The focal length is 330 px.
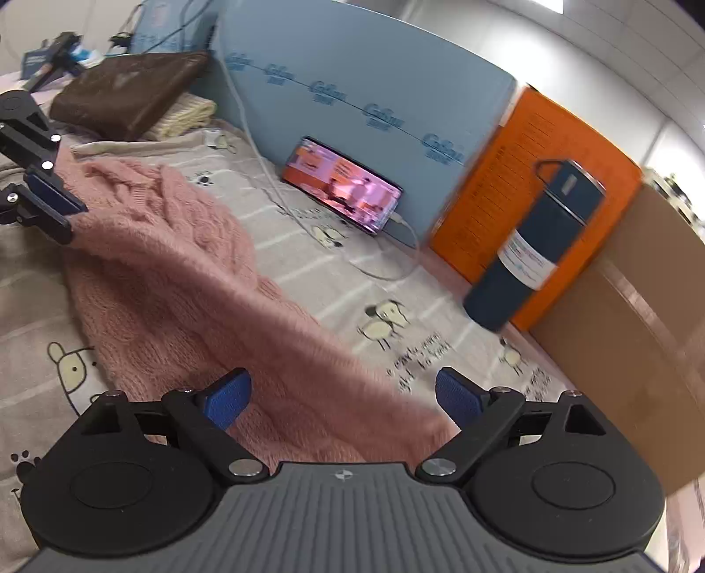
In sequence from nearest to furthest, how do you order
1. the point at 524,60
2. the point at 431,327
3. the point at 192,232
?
the point at 192,232 → the point at 431,327 → the point at 524,60

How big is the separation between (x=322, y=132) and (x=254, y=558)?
18.36 inches

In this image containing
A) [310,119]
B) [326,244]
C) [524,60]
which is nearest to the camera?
[326,244]

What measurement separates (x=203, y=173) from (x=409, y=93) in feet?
0.896

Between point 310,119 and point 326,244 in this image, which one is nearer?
point 326,244

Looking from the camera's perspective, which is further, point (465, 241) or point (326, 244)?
point (465, 241)

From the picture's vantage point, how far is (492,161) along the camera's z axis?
39.0 cm

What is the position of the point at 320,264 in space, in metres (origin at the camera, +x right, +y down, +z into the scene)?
(-0.024, -0.028, 0.309)

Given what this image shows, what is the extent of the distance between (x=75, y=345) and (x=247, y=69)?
465 millimetres

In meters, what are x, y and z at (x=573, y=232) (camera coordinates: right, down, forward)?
(0.240, -0.065, 0.282)

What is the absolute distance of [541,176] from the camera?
1.139 feet

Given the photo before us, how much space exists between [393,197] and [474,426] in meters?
0.377

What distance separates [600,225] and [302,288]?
0.366m

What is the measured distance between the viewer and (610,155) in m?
0.278

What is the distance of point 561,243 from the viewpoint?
0.958 feet

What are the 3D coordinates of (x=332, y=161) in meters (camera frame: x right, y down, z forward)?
(-0.018, -0.181, 0.422)

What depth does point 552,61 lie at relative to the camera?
2.510m

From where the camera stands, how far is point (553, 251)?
0.299 m

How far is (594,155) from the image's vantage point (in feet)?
0.957

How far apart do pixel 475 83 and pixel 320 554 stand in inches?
16.92

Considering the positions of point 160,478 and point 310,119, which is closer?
point 160,478

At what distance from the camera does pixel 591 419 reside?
6.6 cm

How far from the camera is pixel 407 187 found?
0.410m
